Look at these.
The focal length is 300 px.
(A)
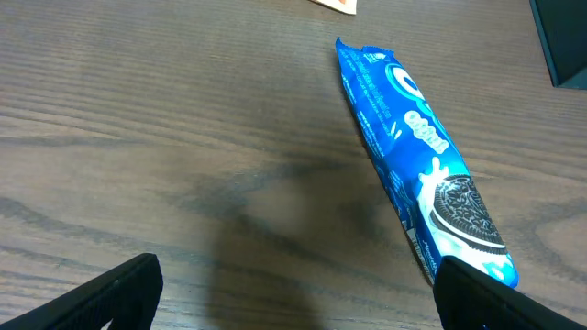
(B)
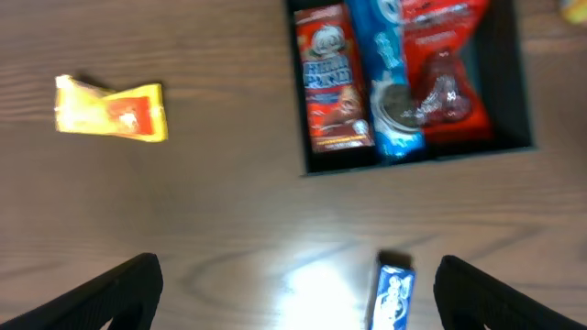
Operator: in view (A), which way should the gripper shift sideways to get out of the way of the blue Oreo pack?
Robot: left
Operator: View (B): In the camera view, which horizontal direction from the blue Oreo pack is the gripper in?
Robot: left
